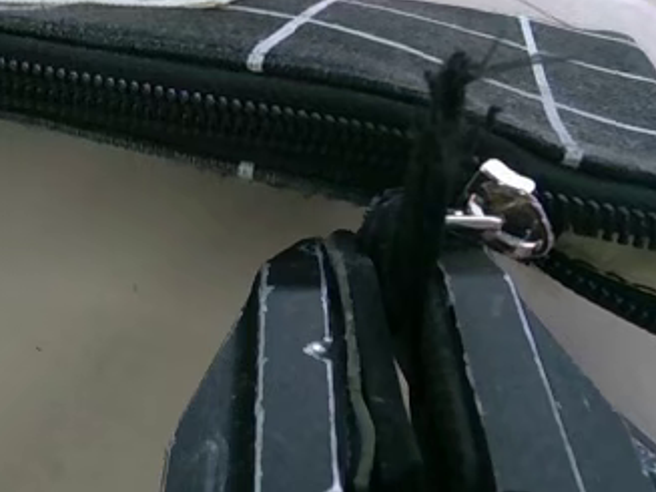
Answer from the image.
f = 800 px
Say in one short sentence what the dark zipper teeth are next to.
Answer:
The dark zipper teeth run along the edge of the dark fabric with white lines.
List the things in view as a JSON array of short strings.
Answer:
["checked dark fabric", "black zipper", "silver zipper slider", "black cord or strip with a frayed end", "black gripper fingers", "beige surface"]
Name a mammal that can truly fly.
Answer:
A bat
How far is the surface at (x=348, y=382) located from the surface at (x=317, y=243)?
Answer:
0.8 inches
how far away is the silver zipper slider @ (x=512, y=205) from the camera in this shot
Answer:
3.6 inches
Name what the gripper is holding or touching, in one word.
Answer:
Cord
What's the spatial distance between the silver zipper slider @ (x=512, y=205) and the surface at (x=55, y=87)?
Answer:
2.7 inches
